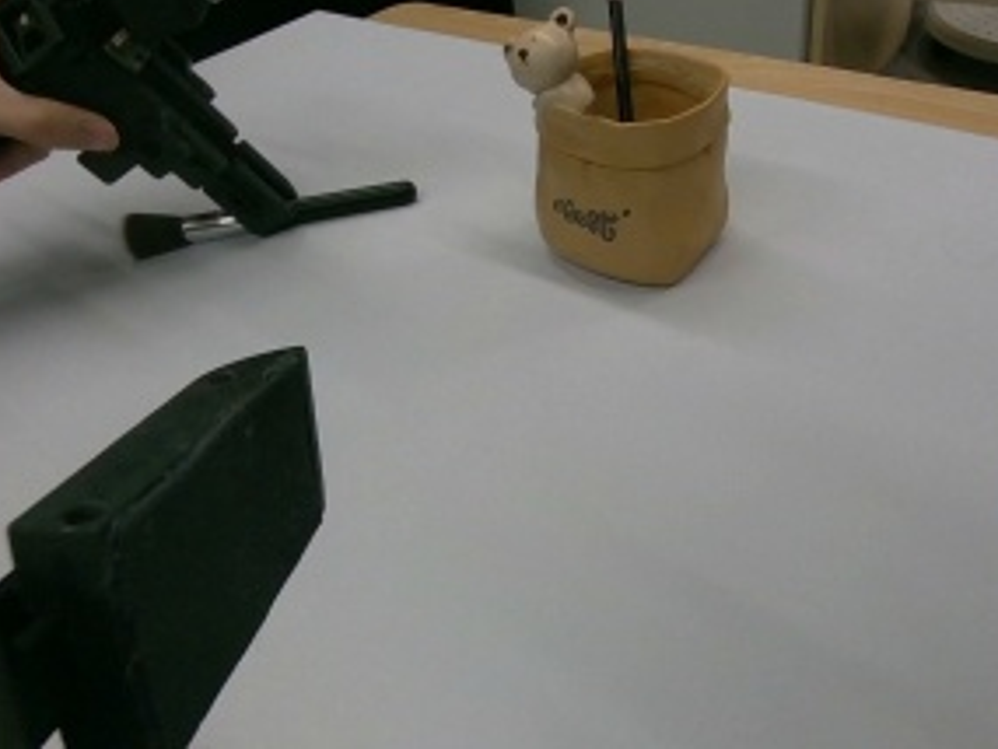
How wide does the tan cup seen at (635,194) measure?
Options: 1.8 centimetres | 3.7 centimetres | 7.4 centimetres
7.4 centimetres
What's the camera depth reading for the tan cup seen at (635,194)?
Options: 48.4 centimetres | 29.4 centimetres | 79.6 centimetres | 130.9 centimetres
29.4 centimetres
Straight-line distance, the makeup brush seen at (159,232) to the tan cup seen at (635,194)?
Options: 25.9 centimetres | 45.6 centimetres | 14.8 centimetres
25.9 centimetres
